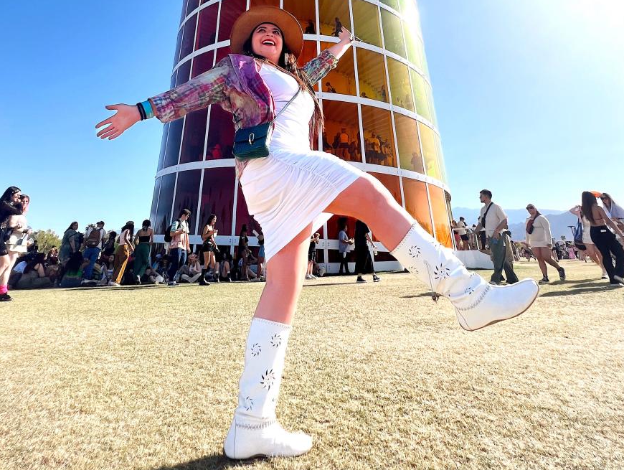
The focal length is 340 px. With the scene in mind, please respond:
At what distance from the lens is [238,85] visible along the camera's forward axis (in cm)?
132

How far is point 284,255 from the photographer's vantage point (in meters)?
1.29

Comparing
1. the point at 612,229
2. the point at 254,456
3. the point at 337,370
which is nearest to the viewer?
the point at 254,456

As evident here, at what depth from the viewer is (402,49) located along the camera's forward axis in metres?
16.1

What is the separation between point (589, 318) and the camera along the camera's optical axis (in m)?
3.29

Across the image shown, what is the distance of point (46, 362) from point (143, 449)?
157 centimetres

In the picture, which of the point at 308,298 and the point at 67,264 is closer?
the point at 308,298

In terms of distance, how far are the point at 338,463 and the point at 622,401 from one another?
1.34 metres

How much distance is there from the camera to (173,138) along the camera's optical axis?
49.0 ft

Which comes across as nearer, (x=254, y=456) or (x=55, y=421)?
(x=254, y=456)

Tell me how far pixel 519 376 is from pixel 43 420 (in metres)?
2.32

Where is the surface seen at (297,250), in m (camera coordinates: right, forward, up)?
(-0.06, 1.31, -0.06)

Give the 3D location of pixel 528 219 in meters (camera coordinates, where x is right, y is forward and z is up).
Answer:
(5.30, 8.26, 0.38)

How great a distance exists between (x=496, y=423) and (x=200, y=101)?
1747mm

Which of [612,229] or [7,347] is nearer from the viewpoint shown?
[7,347]

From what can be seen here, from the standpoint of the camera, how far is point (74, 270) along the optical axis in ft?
30.0

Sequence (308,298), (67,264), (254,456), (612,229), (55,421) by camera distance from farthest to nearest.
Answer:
(67,264)
(612,229)
(308,298)
(55,421)
(254,456)

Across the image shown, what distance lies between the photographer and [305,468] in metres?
1.12

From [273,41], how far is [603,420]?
216 centimetres

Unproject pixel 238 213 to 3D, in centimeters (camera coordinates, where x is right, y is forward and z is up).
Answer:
(-278, 1261, 82)

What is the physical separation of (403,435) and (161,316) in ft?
11.1

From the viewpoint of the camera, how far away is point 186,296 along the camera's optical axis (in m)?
5.84

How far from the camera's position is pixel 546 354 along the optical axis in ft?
7.21
